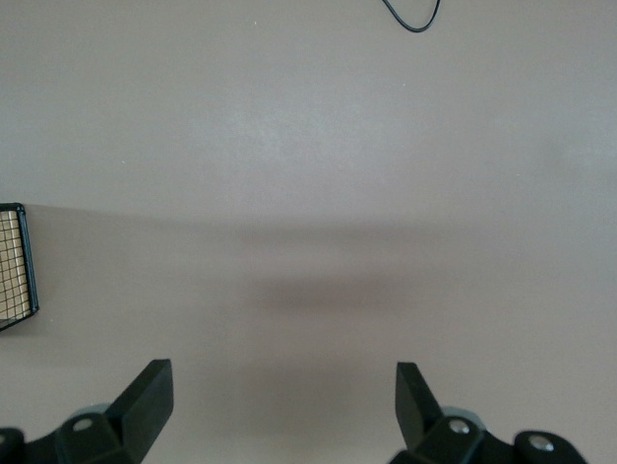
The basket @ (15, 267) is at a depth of 51.5 centimetres.
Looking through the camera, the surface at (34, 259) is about 53.3 centimetres away.
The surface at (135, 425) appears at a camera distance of 11.9 centimetres.
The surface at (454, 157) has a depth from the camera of 51.2 centimetres.
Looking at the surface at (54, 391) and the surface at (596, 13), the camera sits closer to the surface at (596, 13).
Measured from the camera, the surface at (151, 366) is 14.2 centimetres away.
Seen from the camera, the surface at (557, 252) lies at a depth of 52.9 centimetres.
